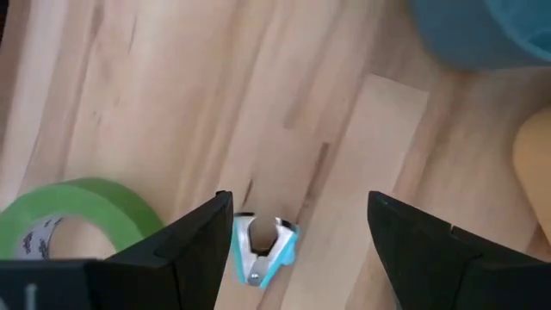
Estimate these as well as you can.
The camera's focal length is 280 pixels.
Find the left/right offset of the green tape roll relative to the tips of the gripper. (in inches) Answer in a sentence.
Laterally, the green tape roll lies away from the gripper tips by 5.1 in left.
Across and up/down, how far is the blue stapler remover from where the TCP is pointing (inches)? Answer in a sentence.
To face the blue stapler remover head-on, the hand should translate 1.0 in left and 3.0 in down.
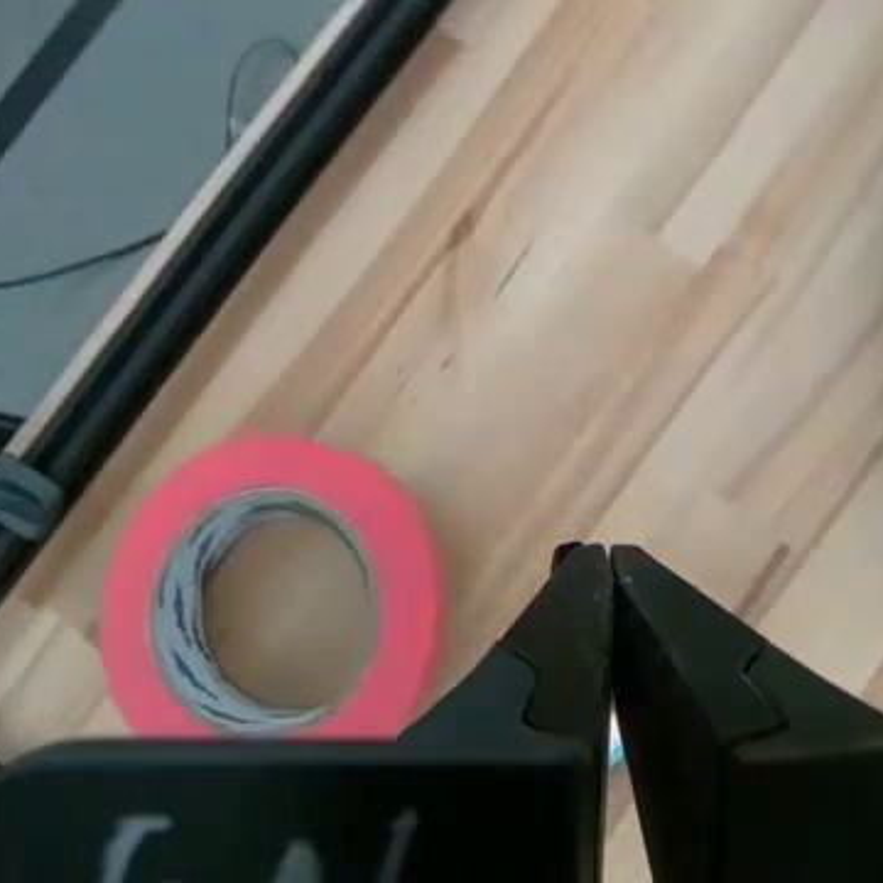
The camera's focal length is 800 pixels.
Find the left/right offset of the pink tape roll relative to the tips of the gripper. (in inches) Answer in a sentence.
Laterally, the pink tape roll lies away from the gripper tips by 3.8 in left.
